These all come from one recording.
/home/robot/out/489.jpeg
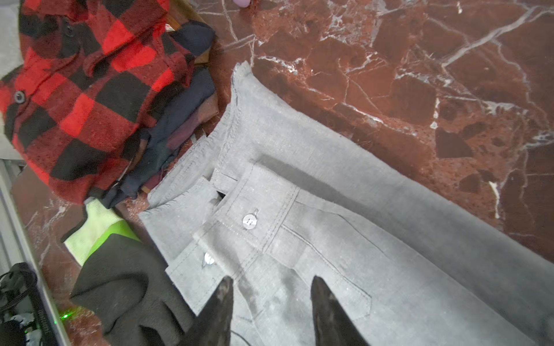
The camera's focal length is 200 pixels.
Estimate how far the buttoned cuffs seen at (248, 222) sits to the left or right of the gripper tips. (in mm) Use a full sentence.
Centering the tool tip on the buttoned cuffs seen at (248, 222) calls for a sideways translation of 17mm to the left.
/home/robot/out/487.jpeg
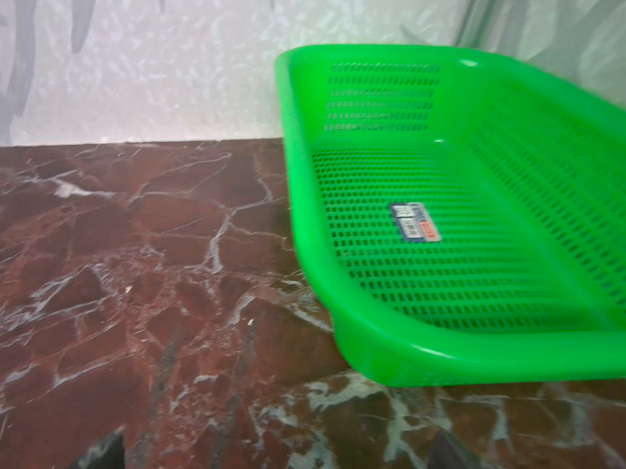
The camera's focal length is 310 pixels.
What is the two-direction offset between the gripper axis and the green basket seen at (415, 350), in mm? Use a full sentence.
The sideways and vertical offset from the gripper's axis to the green basket seen at (415, 350) is 50mm to the right and 18mm up.
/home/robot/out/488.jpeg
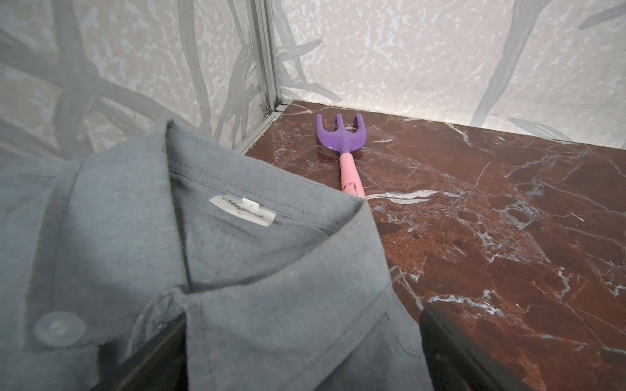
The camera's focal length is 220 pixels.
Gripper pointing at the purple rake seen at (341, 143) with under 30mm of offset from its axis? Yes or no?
No.
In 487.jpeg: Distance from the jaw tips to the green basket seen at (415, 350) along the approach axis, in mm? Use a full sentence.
Projected onto the approach axis, the distance from the fingertips to the green basket seen at (415, 350) comes to 20mm.
